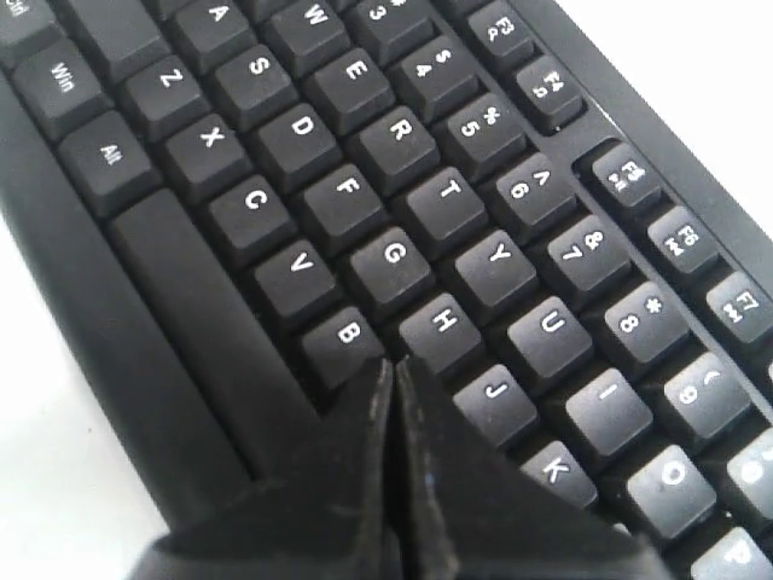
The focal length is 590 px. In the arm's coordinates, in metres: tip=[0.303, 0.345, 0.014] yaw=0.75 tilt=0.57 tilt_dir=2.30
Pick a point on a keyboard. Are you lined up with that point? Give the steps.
Keyboard: pixel (263, 196)
Spot straight below the gripper: (392, 432)
Gap right in the image: about -0.030 m
Gap up in the image: about 0.051 m
Image right, in the arm's axes = (cos(yaw), sin(yaw)) = (cos(0.75), sin(0.75)) = (0.732, 0.682)
Image up, in the arm's axes = (-sin(yaw), cos(yaw)) = (-0.682, 0.732)
Move = gap right * image right + gap up * image up = -0.030 * (0.732, 0.682) + 0.051 * (-0.682, 0.732) = (-0.057, 0.017) m
Target = tip + move = (0.303, 0.345) + (-0.057, 0.017) = (0.246, 0.362) m
Distance to move = sqrt((-0.057)^2 + 0.017^2) = 0.059 m
Lined up (within 0.02 m)? 0.059 >= 0.02, so no
